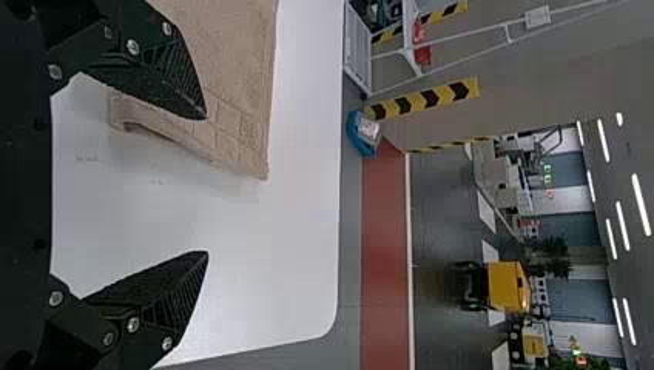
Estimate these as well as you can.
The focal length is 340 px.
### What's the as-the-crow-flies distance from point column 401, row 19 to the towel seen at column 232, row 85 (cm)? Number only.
259.4

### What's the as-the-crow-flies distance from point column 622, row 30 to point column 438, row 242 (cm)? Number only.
253.0

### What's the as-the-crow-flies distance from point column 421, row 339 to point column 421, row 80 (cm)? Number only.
217.5

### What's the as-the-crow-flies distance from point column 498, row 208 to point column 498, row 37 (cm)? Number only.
775.5

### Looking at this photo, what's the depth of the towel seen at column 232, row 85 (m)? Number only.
0.329

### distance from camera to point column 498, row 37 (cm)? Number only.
205.1

